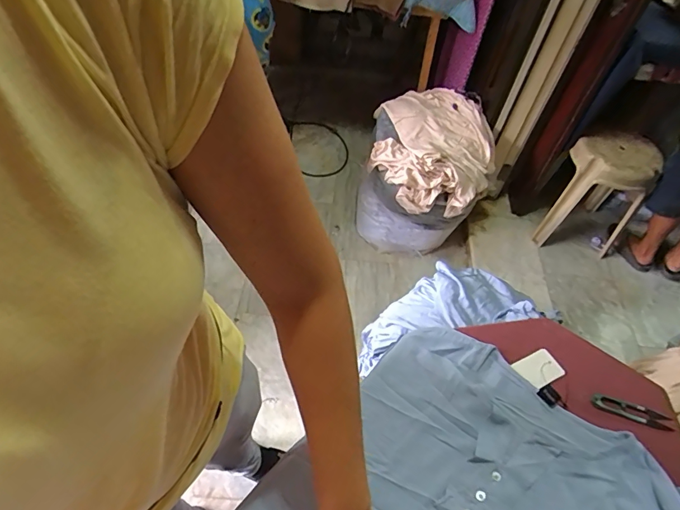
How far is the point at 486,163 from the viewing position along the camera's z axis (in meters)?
1.530

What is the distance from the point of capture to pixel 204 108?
0.247m

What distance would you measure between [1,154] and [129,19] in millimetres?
82

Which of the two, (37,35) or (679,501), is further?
(679,501)

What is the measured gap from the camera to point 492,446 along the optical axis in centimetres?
52.9

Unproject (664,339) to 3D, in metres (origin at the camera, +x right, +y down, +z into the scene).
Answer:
(1.195, 0.312, 1.526)

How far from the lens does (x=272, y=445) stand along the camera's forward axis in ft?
4.266

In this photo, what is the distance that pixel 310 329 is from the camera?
374mm

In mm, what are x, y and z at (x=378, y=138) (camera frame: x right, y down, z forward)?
(153, -456, 1677)

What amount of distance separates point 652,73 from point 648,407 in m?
1.253

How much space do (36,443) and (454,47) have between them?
180.3cm

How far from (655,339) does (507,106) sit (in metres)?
1.024

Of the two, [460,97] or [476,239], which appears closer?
[460,97]

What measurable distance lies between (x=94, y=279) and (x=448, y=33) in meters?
1.808

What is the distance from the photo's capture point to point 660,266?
5.656 feet

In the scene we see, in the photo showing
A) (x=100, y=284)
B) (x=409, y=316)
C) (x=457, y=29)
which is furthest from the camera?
(x=457, y=29)

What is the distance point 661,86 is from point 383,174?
96.9cm

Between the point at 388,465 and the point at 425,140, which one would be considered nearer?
the point at 388,465

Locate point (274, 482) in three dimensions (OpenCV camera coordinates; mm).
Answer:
(-78, 274, 512)

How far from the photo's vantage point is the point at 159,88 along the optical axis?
22.4 centimetres

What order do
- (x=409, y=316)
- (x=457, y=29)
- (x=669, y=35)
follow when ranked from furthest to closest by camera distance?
(x=457, y=29)
(x=669, y=35)
(x=409, y=316)

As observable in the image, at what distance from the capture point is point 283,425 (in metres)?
1.324

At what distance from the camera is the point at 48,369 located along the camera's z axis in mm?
218
